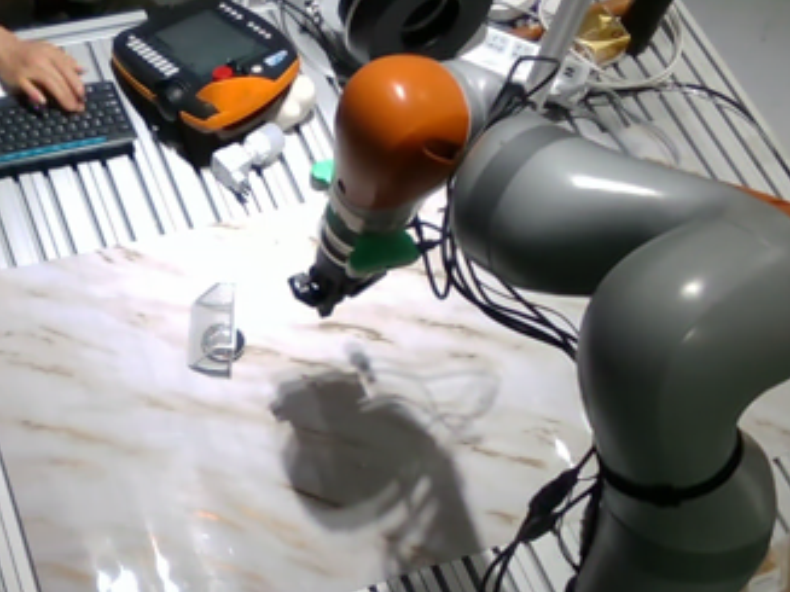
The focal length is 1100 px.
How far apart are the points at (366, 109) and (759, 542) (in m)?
0.508
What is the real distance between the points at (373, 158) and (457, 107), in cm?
9.1
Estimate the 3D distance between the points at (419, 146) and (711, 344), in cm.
37.9
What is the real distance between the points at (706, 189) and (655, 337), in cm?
17.4
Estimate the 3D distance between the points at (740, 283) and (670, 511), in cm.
19.1
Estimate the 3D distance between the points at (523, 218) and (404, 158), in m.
0.180
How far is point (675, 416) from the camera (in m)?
0.761
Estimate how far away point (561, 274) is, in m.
0.893
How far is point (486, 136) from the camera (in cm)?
92.9
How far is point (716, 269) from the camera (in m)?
0.744
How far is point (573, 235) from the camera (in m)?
0.870
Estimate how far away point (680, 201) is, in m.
0.838
